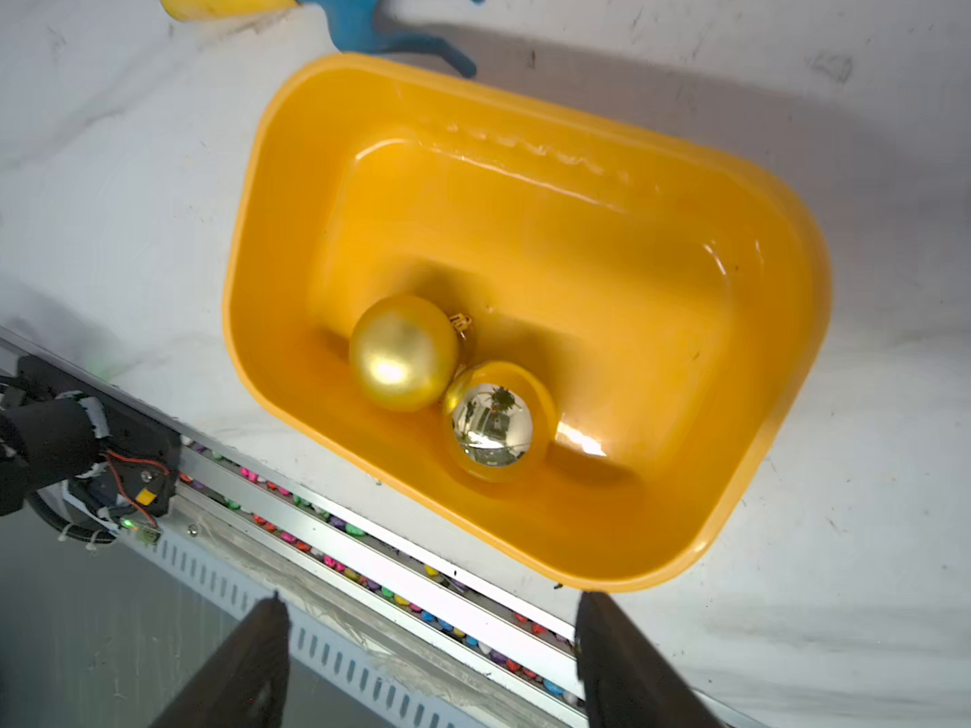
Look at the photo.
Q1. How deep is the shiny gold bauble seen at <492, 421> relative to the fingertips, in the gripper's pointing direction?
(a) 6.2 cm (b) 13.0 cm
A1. b

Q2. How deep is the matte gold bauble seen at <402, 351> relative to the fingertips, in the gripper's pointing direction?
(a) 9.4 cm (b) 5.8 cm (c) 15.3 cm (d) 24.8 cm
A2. c

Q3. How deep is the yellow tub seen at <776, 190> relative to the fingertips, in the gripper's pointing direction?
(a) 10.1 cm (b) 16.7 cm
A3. a

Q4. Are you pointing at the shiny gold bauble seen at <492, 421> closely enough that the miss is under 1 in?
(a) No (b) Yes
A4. a

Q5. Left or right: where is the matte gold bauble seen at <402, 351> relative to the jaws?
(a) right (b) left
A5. b

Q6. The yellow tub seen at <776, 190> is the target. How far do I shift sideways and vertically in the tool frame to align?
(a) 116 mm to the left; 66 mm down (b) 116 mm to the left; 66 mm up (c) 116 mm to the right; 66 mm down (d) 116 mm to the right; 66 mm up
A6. d

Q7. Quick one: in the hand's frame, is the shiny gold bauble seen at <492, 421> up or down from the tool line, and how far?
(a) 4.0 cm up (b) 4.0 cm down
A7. b

